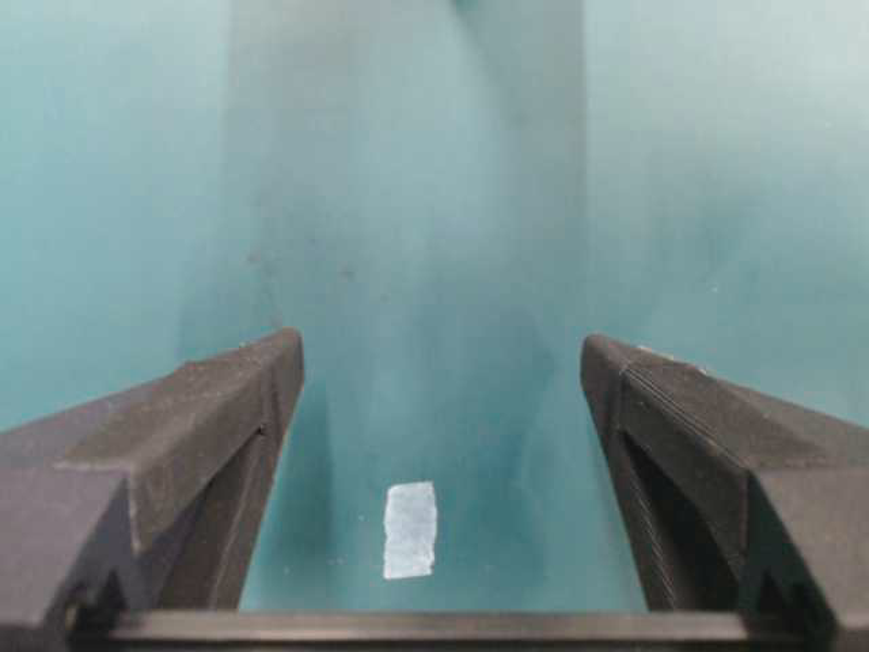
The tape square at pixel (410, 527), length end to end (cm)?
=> At its longest, the tape square at pixel (410, 527) measures roughly 1.9cm.
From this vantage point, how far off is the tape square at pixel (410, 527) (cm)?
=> The z-distance from the camera to the tape square at pixel (410, 527) is 17.3cm.
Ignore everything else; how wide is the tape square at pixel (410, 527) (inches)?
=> The tape square at pixel (410, 527) is approximately 0.4in in width.
